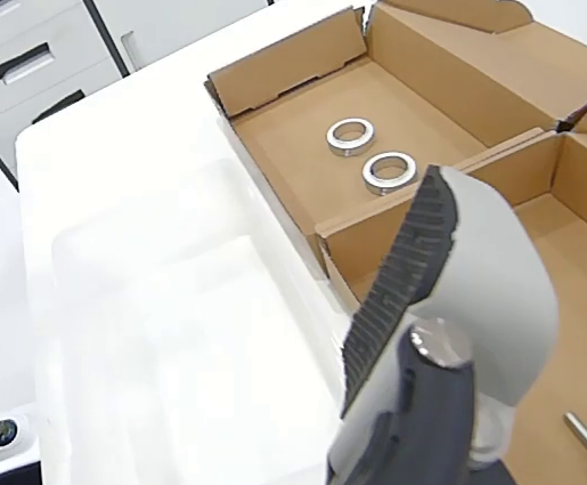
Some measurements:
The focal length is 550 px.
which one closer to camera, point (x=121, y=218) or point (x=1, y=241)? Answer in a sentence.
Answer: The nearer one is point (x=121, y=218).
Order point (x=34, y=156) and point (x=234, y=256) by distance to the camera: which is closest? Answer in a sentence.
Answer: Point (x=234, y=256) is closest.
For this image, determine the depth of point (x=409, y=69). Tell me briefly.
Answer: Close to 26.5 in.
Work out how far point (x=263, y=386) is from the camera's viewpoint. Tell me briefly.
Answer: 18.5 in or so.
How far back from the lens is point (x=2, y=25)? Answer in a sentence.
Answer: The camera is 37.6 in from point (x=2, y=25).
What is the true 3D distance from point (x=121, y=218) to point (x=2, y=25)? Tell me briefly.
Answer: 24.4 in
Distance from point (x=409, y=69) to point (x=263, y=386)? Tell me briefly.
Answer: Somewhere around 16.2 in.
